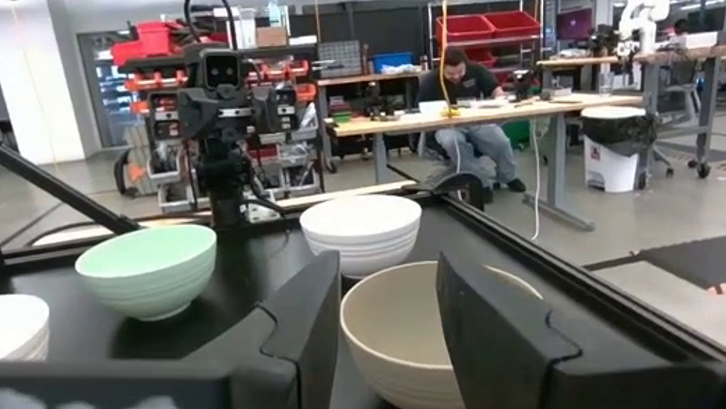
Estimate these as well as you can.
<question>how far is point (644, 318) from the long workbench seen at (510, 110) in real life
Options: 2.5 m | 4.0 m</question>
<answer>2.5 m</answer>
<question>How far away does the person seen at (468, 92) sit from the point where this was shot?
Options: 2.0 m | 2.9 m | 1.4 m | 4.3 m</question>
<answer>2.9 m</answer>
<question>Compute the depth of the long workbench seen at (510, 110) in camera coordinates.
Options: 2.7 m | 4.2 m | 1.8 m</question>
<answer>2.7 m</answer>
